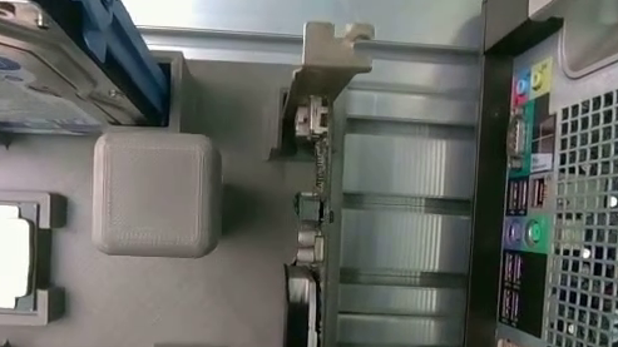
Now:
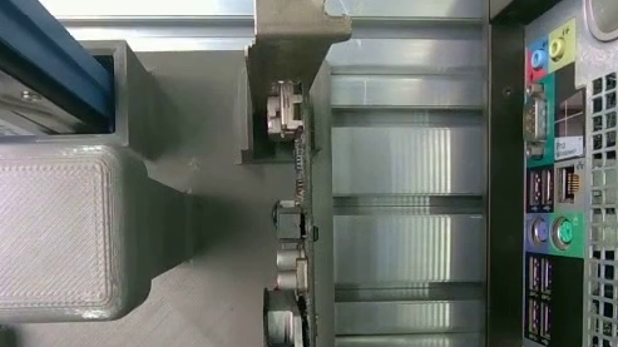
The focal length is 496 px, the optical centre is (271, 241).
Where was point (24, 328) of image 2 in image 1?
[73, 289]
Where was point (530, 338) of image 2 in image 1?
[503, 322]
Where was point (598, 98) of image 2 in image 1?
[565, 123]
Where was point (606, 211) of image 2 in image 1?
[566, 215]
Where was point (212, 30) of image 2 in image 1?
[248, 44]
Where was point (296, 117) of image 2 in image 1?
[322, 124]
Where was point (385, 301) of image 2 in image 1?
[382, 285]
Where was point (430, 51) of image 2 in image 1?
[432, 74]
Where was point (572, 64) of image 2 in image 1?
[547, 94]
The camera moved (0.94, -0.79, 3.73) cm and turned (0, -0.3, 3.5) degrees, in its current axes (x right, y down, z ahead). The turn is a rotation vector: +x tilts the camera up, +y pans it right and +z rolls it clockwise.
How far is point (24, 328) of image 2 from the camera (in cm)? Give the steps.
Match in image 1: (73, 289)
Lens distortion: small
Without the rotation = (73, 289) rotated by (0, 0.3, -3.5) degrees = (79, 301)
Parallax in x = 79 - 24 = 55 px
Pixels from centre = 79 - 271 = -192 px
Depth = (focal length * move right - pixels from centre * move ahead) / parallax = (496 * 0.94 - (-192) * 3.73) / 55 = (466.24 - (-716.16)) / 55 = 1182.4 / 55 = 21.5 cm
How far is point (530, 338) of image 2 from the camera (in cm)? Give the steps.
Match in image 1: (503, 322)
Lens distortion: small
Without the rotation = (503, 322) rotated by (0, 0.3, -3.5) degrees = (511, 308)
Parallax in y = 308 - 338 = -30 px
Pixels from centre = 308 - 241 = 67 px
Depth = (focal length * move down - pixels from centre * move ahead) / parallax = (496 * (-0.79) - 67 * 3.73) / (-30) = (-391.84 - 249.91) / (-30) = -641.75 / (-30) = 21.4 cm
